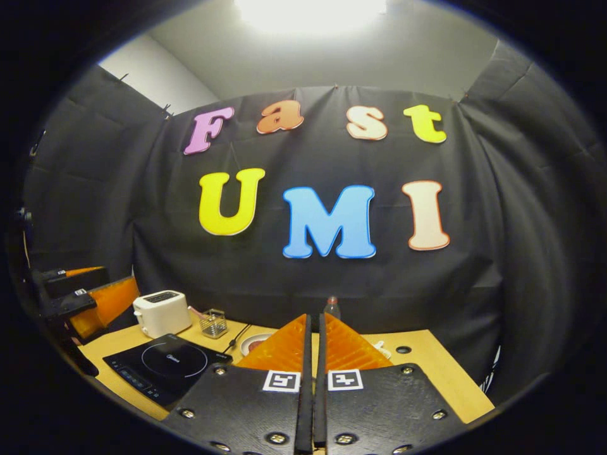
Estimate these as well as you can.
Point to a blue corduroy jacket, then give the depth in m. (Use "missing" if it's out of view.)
missing
Does this frame include the white toaster? (Y/N)
Y
What's the depth of the bottle in this frame? A rough figure will do. (Use "missing" if it's out of view.)
0.59 m
